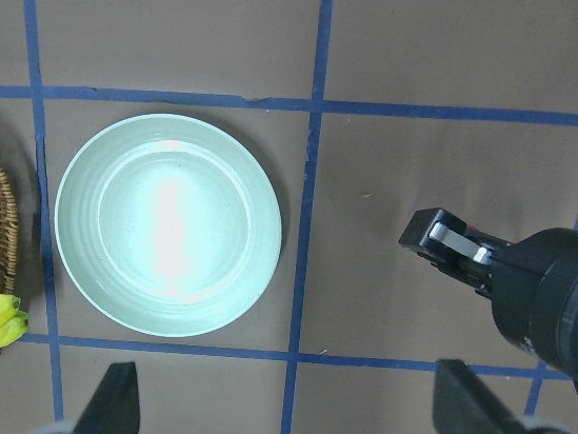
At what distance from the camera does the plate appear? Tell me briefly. 44 cm.
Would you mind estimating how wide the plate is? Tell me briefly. Approximately 19 cm.
